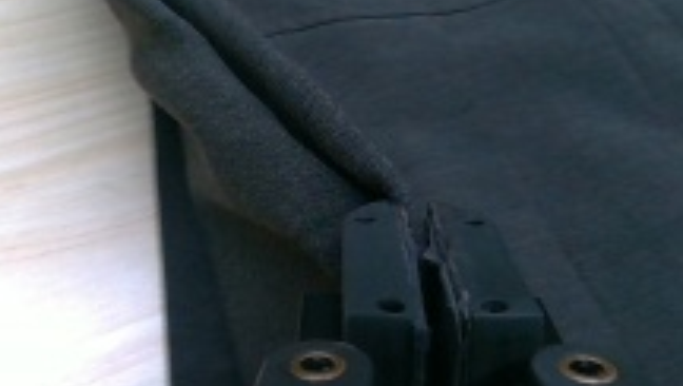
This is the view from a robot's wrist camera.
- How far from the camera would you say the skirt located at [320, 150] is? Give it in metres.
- 0.162m
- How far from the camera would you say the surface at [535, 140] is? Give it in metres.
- 0.211m
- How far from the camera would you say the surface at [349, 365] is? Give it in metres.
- 0.073m
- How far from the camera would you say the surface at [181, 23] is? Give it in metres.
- 0.183m
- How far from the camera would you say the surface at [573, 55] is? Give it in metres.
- 0.234m
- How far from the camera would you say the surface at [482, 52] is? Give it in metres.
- 0.230m
